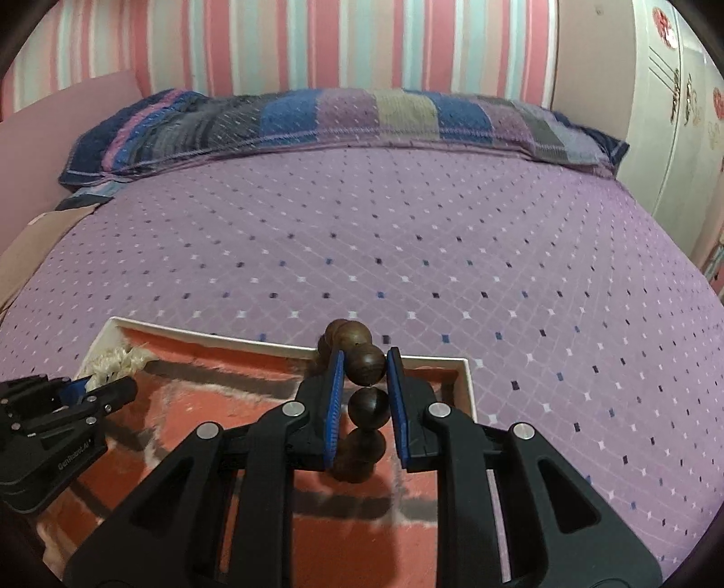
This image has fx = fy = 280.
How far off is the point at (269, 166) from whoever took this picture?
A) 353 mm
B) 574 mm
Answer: B
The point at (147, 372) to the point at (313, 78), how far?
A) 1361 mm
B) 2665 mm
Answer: A
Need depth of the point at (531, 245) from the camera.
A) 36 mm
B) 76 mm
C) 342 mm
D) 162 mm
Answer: C
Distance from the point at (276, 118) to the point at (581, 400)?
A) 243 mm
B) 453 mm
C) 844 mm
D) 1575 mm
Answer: C
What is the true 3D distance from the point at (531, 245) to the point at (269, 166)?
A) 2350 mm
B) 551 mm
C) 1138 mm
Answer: B
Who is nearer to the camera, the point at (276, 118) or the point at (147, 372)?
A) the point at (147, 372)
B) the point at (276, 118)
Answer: A
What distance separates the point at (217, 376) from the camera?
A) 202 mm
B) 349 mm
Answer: A
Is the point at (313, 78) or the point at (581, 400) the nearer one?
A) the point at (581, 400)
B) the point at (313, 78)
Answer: A
